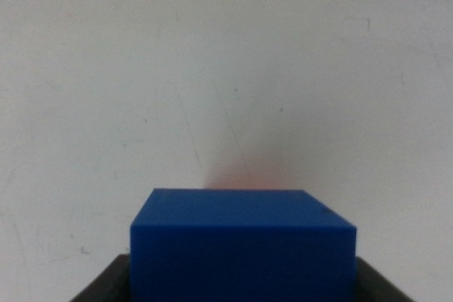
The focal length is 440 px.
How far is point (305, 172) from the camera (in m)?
0.268
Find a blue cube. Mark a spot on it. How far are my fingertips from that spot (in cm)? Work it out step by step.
Where the fingertips would meet: pixel (235, 292), depth ≈ 11.9 cm
Blue cube: pixel (244, 253), depth ≈ 11.8 cm
Ahead = object depth − fingertip depth = 11.8 − 11.9 = -0.1 cm
Right of the fingertips ≈ 0.2 cm
Down from the fingertips ≈ -1.1 cm
Distance = √(ahead² + right² + down²) = √((-0.1)² + 0.2² + (-1.1)²) = 1.1 cm
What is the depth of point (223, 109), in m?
0.270
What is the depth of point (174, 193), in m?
0.233
